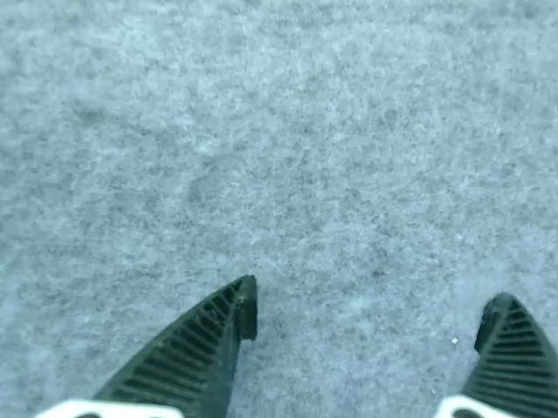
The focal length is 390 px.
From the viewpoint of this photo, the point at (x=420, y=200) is 13.4 cm away.
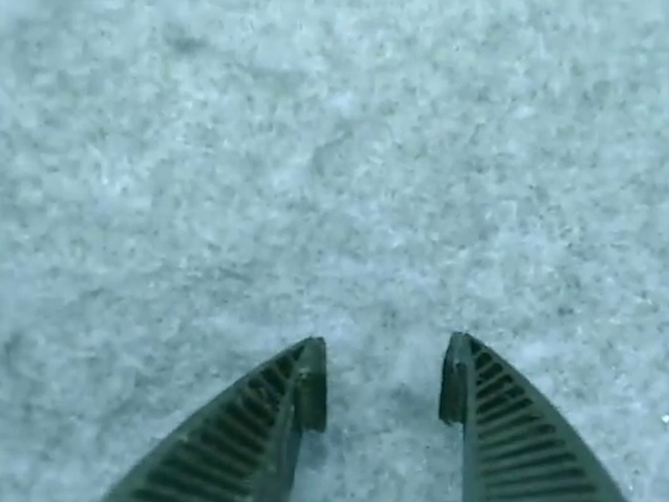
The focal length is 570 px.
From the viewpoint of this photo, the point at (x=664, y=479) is 12.5 cm away.
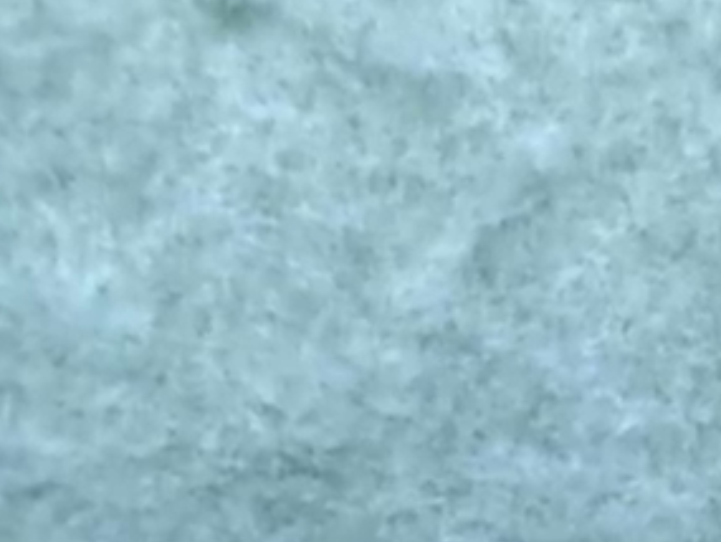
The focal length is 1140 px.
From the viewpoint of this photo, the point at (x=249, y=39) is 13.7 cm away.
